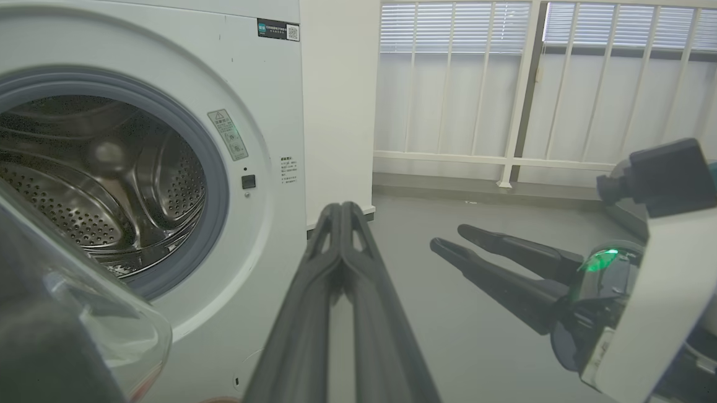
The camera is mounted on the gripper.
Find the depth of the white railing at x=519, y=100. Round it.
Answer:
I'd say 164 centimetres.
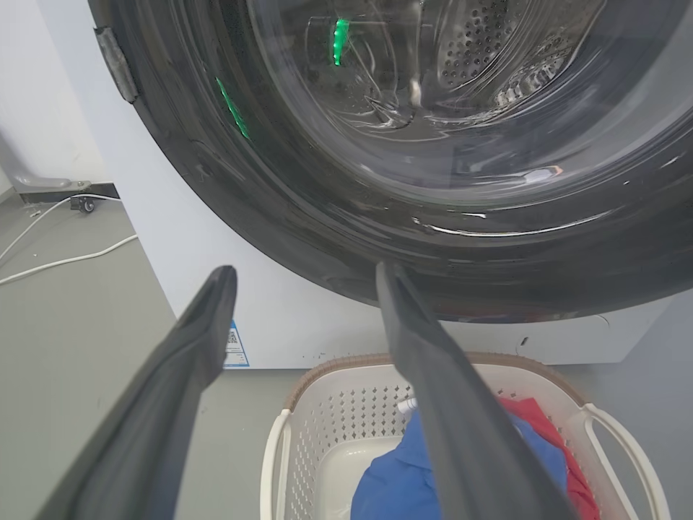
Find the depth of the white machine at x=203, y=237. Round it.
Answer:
I'd say 36 centimetres.
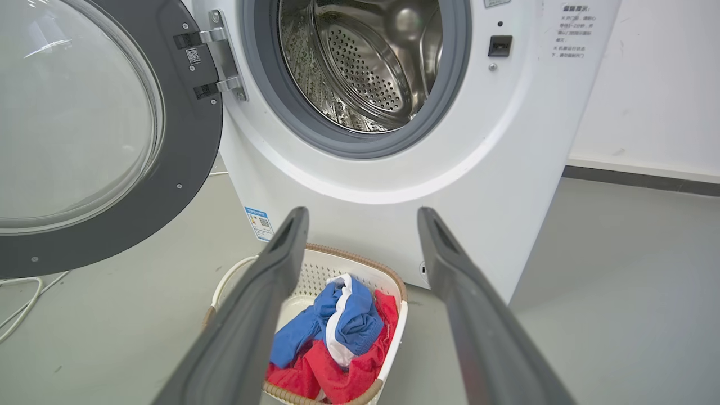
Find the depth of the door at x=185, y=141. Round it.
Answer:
I'd say 45 centimetres.
